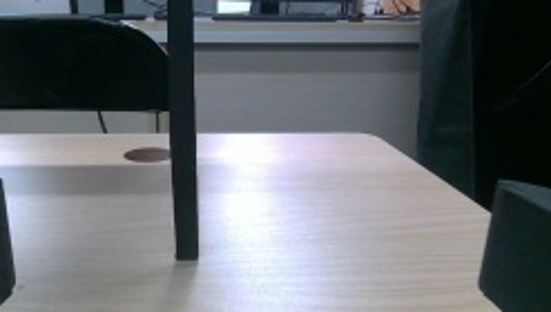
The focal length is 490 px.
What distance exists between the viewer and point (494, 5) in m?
1.308

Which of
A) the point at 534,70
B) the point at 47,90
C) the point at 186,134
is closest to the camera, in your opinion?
the point at 186,134

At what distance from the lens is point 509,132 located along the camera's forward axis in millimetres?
1308

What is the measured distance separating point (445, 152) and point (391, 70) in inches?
14.85

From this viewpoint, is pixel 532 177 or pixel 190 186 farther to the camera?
pixel 532 177

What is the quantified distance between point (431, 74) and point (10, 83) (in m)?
1.022

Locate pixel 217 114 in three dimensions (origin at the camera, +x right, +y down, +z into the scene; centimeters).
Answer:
(-18.4, -12.8, 150.5)

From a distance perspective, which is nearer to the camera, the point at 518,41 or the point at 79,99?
the point at 79,99

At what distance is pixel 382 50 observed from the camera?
5.103 ft

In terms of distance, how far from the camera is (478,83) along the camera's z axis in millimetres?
1325

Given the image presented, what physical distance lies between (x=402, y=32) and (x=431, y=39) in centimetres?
20.7

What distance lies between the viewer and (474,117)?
4.279ft

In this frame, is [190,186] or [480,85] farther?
[480,85]

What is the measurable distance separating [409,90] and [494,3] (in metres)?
0.368

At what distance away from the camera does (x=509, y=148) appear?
1317mm

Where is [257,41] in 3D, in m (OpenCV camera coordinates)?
(-0.059, -0.348, 1.486)

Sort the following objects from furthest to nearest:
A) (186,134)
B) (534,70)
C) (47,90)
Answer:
(534,70)
(47,90)
(186,134)

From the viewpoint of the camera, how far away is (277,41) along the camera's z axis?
149.4cm

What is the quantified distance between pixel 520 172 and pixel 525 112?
15.5 centimetres

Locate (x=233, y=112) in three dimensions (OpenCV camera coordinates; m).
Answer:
(-0.137, -0.135, 1.513)

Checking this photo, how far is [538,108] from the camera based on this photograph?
1284 mm

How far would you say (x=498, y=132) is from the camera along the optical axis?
1314mm

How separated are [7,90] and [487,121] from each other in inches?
44.17
